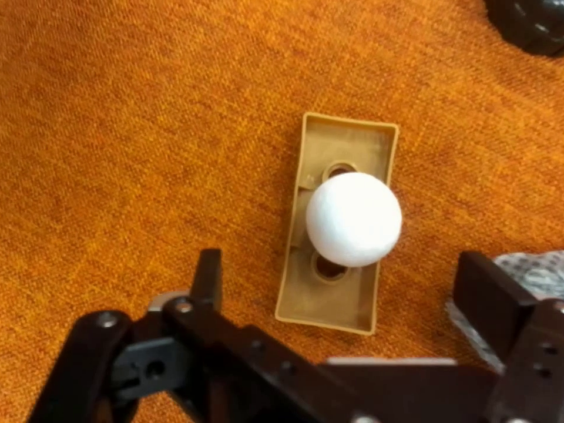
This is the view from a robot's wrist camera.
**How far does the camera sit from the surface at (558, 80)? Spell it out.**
twenty centimetres

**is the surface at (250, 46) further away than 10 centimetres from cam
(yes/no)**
yes

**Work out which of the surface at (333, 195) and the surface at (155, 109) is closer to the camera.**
the surface at (333, 195)

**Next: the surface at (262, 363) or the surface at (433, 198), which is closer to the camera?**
the surface at (262, 363)

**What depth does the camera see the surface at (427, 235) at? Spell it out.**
twenty centimetres

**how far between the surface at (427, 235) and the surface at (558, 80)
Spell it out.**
nine centimetres

